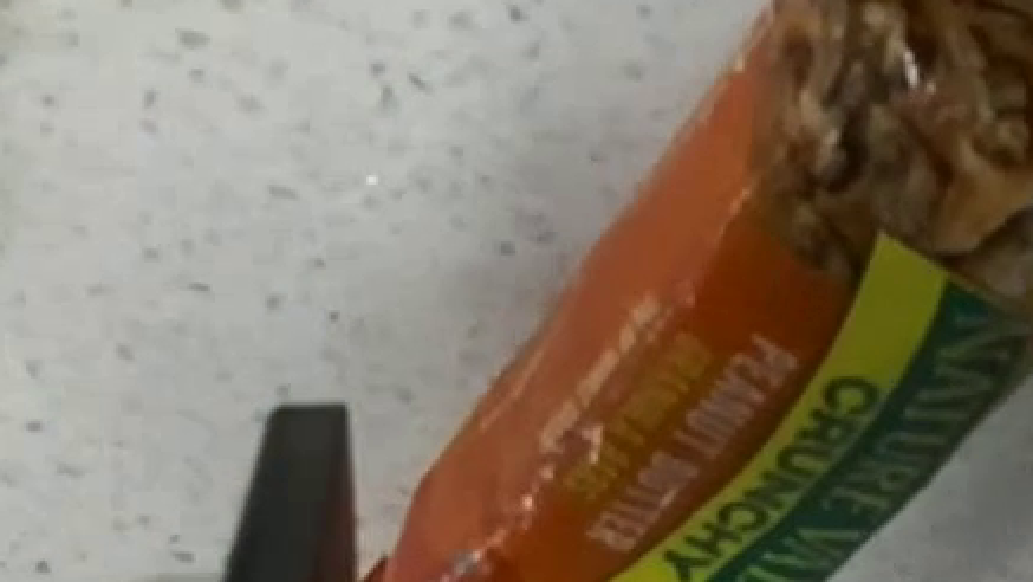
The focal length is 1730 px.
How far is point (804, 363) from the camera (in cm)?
16.7
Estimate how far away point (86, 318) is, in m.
0.214
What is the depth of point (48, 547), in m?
0.240
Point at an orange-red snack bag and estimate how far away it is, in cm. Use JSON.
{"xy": [944, 162], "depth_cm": 15.5}
